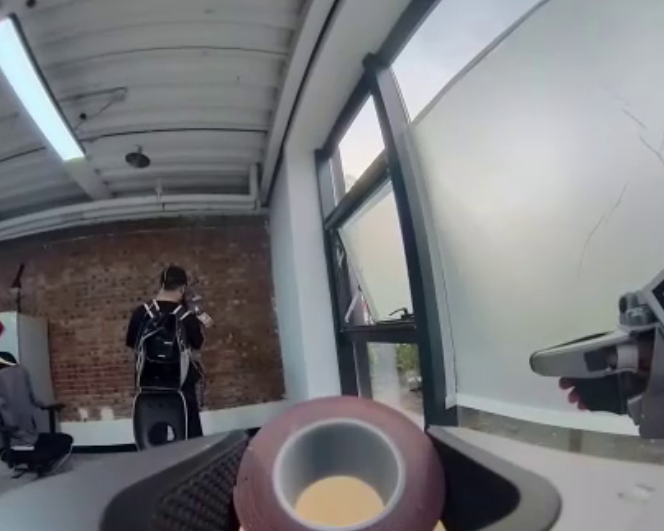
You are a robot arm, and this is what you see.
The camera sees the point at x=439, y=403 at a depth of 0.83 m.
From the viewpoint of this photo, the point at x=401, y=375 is 1.40 m away.
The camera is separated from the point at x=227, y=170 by 2.68 m.
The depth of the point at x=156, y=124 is 1.79 m.
